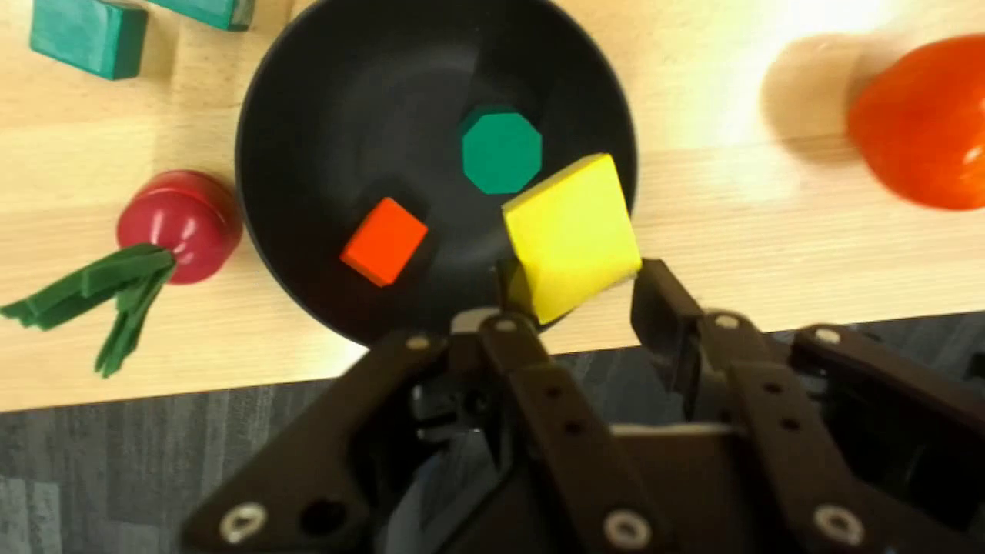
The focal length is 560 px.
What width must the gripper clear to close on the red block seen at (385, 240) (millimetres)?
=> 30 millimetres
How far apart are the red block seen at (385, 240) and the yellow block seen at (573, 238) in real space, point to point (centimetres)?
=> 15.0 centimetres
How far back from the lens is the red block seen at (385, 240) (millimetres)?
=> 288 millimetres
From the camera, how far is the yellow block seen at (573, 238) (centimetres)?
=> 16.1 centimetres
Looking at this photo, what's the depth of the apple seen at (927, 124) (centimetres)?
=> 24.8 centimetres
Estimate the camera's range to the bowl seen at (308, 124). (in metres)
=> 0.266 metres
